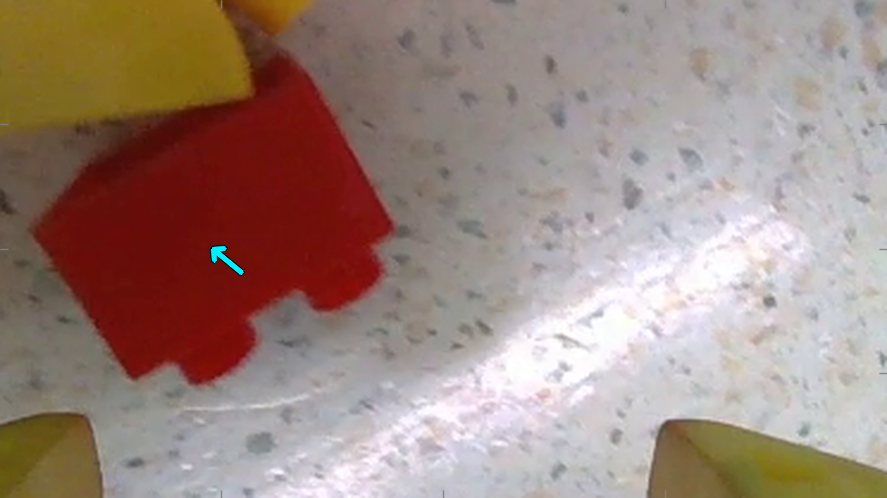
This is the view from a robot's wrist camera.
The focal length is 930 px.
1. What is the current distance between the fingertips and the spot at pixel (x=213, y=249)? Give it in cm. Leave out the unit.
2.7
